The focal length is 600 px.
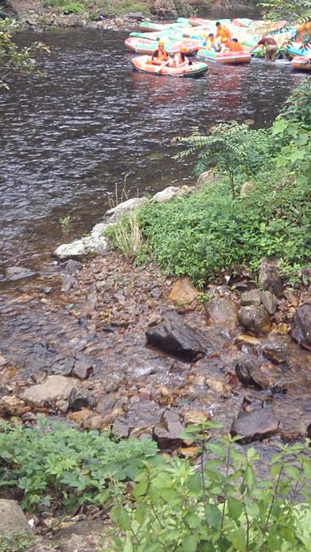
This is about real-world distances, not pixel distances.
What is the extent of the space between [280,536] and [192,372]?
2.98m

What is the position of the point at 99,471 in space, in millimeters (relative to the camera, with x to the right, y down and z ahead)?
(-314, 1112, 3716)

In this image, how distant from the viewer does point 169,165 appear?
9.90m

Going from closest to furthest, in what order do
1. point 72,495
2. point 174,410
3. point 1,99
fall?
point 72,495, point 174,410, point 1,99

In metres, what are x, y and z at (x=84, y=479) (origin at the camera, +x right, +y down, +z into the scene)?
(-0.40, 1.15, 3.69)

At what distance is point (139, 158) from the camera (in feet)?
33.5

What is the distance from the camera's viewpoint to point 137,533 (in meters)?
2.26

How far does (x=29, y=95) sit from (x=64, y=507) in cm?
1171

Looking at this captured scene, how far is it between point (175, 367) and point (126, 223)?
8.04 feet

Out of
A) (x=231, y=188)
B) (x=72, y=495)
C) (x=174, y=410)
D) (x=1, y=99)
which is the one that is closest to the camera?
(x=72, y=495)

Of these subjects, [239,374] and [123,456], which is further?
[239,374]

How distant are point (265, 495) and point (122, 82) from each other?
1416cm

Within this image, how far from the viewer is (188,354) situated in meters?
5.26

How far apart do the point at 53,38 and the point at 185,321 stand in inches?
675

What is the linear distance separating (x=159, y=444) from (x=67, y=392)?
3.21ft

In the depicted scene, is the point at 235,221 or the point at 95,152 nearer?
the point at 235,221

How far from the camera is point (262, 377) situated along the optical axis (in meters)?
4.85

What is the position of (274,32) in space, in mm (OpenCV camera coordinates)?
(1401, -2886, 6804)

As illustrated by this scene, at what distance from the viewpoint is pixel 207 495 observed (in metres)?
2.22

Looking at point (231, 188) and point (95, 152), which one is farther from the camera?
point (95, 152)

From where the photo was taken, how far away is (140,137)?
442 inches

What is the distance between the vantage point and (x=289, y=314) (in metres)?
5.52

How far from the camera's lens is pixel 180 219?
22.1ft
